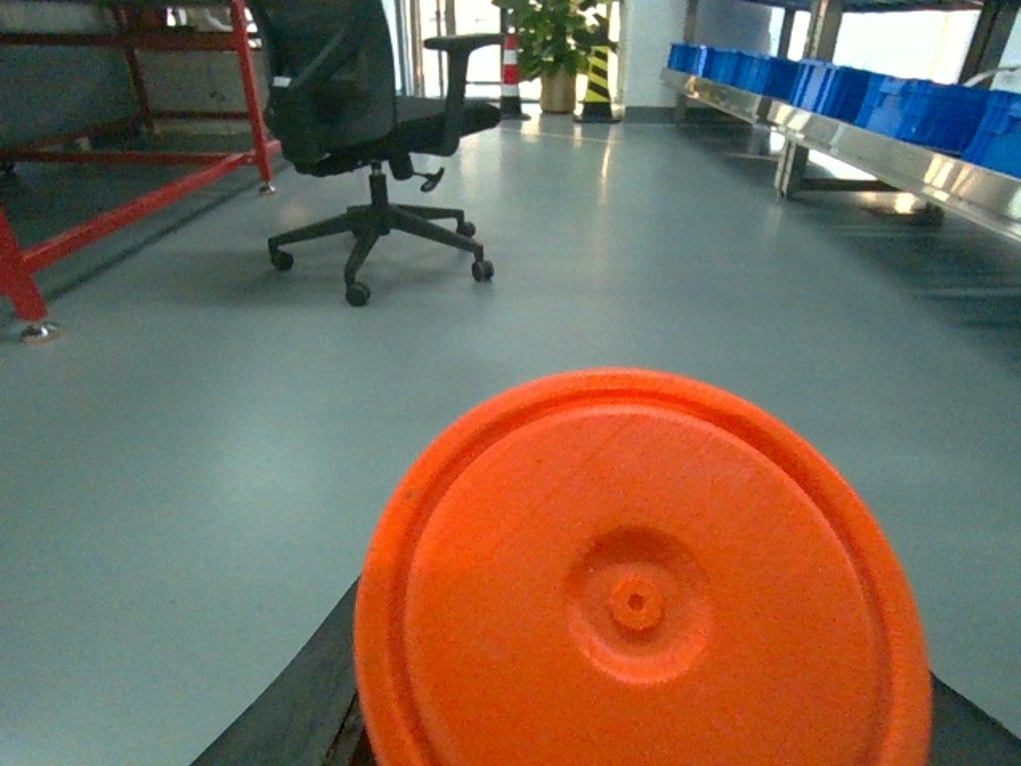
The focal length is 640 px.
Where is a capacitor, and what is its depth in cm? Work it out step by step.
Pixel: (638, 544)
Opposite edges: (364, 567), (900, 567)
Span in pixels = 900 - 364 = 536 px
True span ≈ 5.4 cm
Distance = focal length · true span / span in pixels = 640 · 5.4 / 536 = 6.4 cm
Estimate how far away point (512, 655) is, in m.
0.06
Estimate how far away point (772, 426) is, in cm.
6.6
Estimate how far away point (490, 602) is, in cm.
6.3
